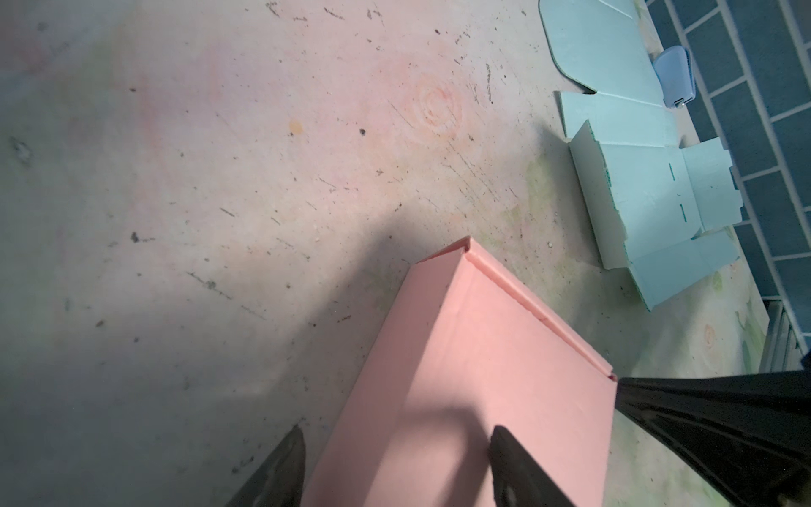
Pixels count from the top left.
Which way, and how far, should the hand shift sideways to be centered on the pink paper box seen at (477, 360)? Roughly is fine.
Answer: Right by 3 centimeters.
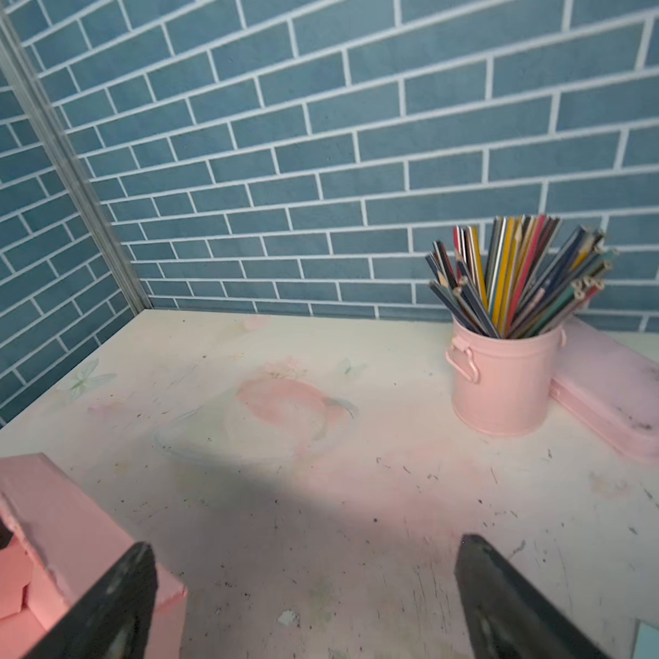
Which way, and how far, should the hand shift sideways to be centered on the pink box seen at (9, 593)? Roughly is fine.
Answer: Left by 18 centimeters.
